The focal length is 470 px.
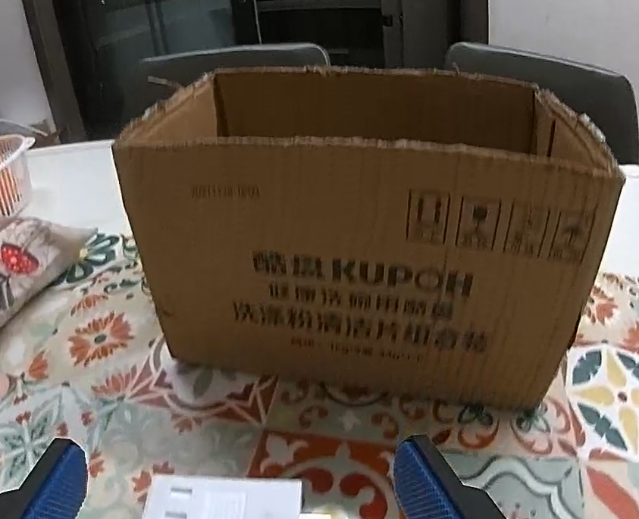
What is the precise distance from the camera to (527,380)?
23.1cm

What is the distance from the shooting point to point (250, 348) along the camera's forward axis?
26.1 cm

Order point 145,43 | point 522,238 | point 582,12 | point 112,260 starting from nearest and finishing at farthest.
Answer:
1. point 522,238
2. point 112,260
3. point 582,12
4. point 145,43

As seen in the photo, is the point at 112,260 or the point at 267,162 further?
the point at 112,260

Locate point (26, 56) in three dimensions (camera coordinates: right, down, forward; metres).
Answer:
(-1.082, -0.839, 1.432)

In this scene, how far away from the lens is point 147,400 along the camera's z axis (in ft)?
0.86

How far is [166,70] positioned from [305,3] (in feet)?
8.93

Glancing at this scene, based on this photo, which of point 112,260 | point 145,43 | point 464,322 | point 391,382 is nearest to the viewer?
point 464,322

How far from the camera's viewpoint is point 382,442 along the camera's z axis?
9.35 inches

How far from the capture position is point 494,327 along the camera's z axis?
216mm

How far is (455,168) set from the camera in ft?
0.58

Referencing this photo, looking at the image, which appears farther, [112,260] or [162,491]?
[112,260]

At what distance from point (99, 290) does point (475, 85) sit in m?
0.33

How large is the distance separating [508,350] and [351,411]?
0.10m

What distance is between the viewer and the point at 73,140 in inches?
65.79

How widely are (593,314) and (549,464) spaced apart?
0.15 m

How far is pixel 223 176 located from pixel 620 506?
26.7 centimetres

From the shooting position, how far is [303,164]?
18.8 centimetres

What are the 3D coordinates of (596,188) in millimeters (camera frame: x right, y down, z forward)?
(114, -32, 165)

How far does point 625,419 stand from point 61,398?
0.37 m

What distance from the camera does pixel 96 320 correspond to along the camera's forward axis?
326 millimetres

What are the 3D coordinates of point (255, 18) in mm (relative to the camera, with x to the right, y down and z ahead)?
(-178, -808, 1402)

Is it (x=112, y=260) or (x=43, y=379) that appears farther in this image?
(x=112, y=260)
